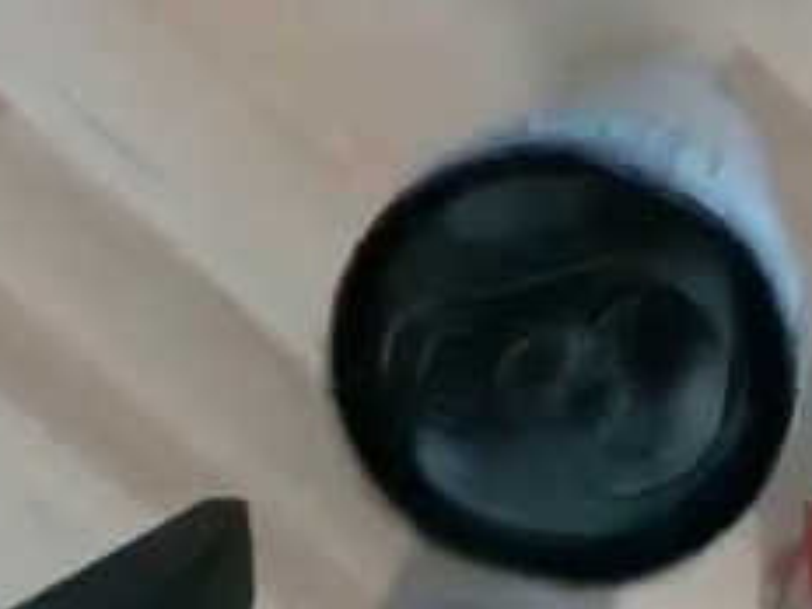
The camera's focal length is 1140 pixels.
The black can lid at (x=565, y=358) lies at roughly 13.0 cm from the camera.
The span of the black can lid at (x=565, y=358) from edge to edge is 5.4 cm.
